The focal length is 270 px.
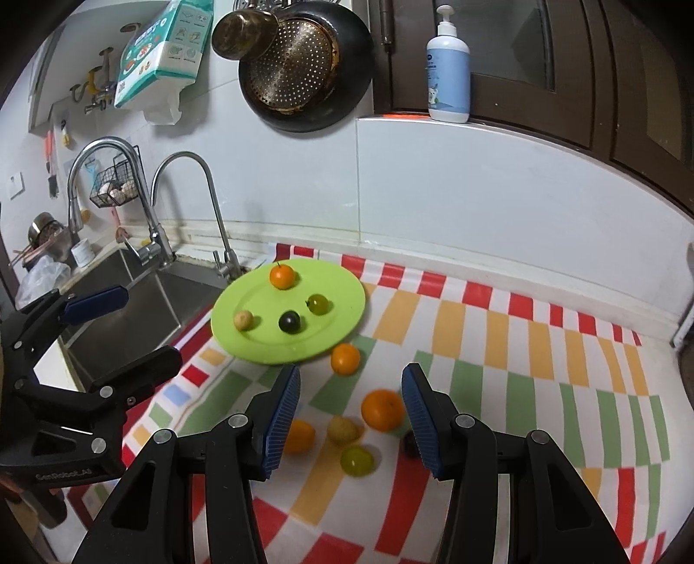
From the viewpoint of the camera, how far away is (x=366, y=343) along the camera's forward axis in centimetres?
32.1

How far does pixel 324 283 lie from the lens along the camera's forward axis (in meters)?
0.408

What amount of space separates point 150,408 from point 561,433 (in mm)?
473

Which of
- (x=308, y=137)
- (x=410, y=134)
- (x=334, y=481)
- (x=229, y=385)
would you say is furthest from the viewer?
(x=308, y=137)

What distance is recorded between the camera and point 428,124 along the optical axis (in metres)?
0.287

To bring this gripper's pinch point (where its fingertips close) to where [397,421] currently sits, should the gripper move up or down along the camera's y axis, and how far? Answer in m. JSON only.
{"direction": "down", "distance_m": 0.072}

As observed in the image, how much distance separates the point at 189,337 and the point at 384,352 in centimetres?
27.5

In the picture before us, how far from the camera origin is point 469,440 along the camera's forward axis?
66mm

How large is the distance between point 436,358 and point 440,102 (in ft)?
1.081

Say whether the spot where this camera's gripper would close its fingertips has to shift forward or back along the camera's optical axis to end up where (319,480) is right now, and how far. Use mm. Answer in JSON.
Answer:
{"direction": "forward", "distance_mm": 64}

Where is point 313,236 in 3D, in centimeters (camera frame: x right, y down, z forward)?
(-6.7, -11.0, 46.4)

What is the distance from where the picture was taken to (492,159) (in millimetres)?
282

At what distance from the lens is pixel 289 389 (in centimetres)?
10.0

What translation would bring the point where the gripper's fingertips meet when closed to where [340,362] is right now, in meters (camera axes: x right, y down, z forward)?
(-0.013, 0.030, 0.145)

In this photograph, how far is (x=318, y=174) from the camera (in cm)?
39.3

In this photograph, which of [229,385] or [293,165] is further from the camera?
[293,165]

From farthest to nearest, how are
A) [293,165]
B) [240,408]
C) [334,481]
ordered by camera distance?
[293,165] → [240,408] → [334,481]

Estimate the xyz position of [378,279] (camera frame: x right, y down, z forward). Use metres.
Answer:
(0.042, -0.030, 0.422)

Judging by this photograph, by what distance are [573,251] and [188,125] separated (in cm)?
75.5

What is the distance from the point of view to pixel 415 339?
1.062 ft

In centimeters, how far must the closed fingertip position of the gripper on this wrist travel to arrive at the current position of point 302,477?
14.4

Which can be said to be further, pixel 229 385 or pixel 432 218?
pixel 432 218

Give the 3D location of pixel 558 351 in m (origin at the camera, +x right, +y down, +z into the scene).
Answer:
(0.286, 0.073, 0.282)

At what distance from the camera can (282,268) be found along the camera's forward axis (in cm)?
39.4

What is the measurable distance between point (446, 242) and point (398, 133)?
0.176m

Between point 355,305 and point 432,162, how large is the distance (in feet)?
0.729

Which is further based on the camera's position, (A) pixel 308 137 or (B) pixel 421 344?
(A) pixel 308 137
